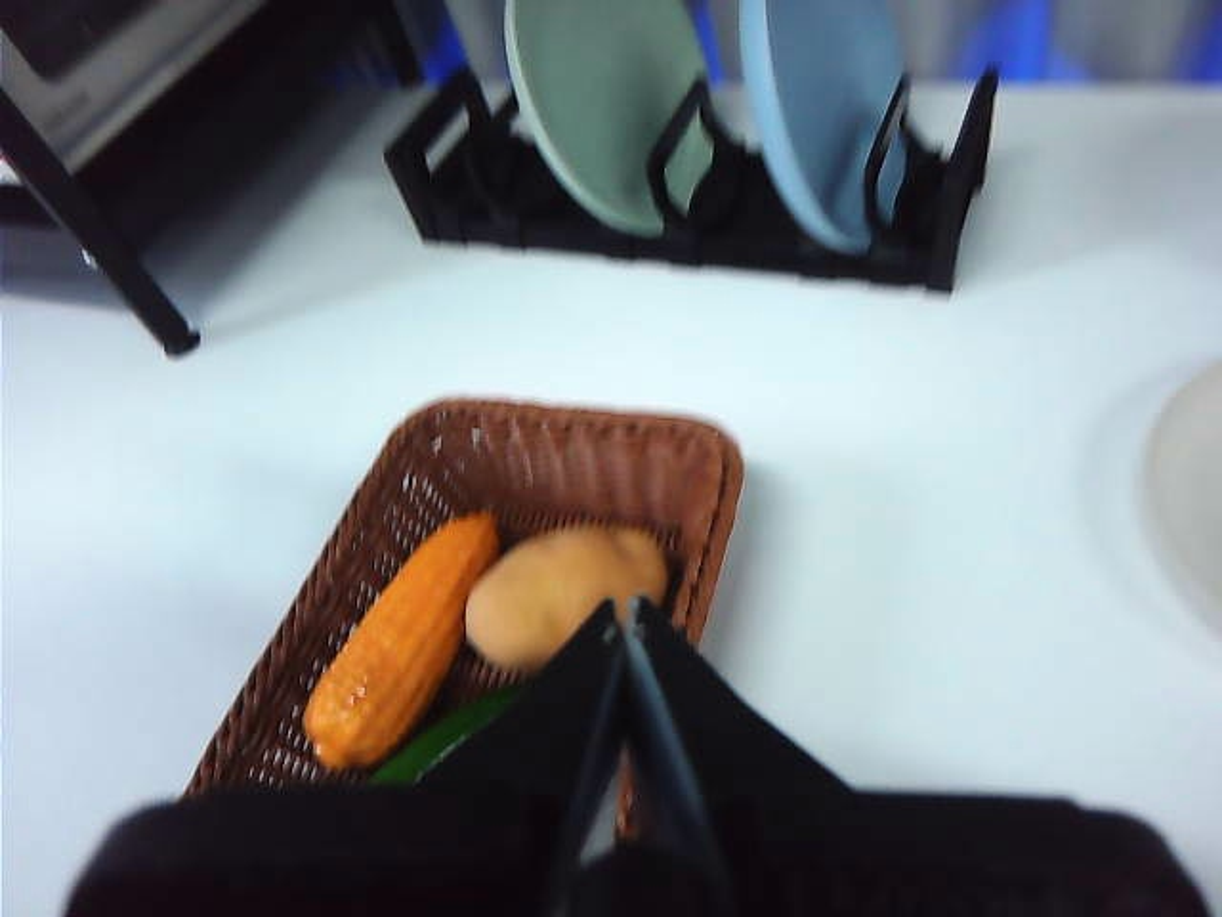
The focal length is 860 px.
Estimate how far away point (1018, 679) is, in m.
0.38
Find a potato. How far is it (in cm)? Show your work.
Pixel: (568, 595)
Opposite edges: (466, 640), (653, 537)
Span in the image = √((653 - 466)² + (640 - 537)²) = 213 px
Real span ≈ 9.5 cm
Depth = focal length · real span / span in the image = 860 · 9.5 / 213 = 38.4 cm
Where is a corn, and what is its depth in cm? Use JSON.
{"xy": [403, 640], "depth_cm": 38.7}
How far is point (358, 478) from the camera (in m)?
0.54
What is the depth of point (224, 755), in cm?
36.7
